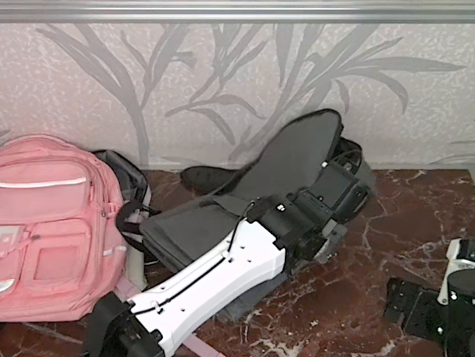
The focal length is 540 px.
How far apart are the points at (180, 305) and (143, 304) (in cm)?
3.8
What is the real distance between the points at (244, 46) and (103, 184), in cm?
39.6
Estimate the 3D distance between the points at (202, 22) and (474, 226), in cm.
69.6
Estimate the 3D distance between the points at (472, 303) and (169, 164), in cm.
80.5
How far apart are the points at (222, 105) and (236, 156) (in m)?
0.14
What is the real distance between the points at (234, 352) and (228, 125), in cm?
49.9
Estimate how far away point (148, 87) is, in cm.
111.5
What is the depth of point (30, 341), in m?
0.97
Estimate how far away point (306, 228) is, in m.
0.62
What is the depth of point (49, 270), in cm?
96.4
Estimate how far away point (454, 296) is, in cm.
60.7
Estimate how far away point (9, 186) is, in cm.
110.6
